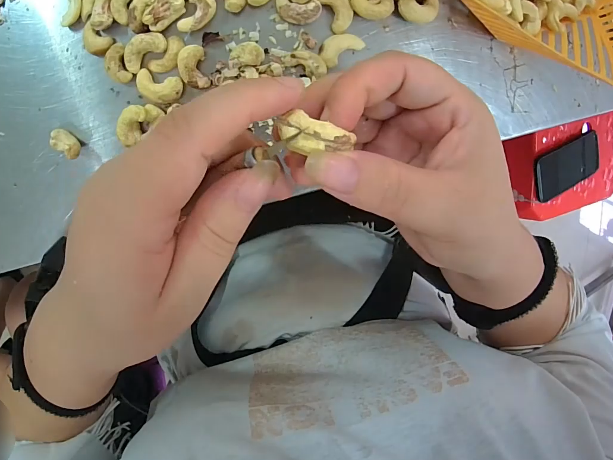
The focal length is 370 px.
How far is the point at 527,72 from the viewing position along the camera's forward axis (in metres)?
0.21

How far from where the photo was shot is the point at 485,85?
0.701ft

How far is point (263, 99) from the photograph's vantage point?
9.9 centimetres

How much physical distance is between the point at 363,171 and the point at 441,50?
0.15 metres

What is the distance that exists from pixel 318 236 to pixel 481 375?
191 millimetres

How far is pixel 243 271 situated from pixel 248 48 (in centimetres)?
18.4

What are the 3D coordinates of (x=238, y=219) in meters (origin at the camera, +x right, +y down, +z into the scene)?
(-0.022, -0.003, 0.115)

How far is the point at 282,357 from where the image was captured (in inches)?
8.88

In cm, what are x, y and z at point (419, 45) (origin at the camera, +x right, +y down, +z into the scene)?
(7.1, -11.2, 19.8)

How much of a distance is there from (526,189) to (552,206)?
0.08 m

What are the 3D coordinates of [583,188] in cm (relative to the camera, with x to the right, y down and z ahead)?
(51.8, -6.0, 53.3)

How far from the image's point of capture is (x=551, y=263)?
7.28 inches

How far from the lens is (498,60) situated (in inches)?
8.17

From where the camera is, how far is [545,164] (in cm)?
47.3

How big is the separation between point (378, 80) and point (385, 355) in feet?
0.50

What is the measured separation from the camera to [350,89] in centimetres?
11.2

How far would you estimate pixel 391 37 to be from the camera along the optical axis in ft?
0.64
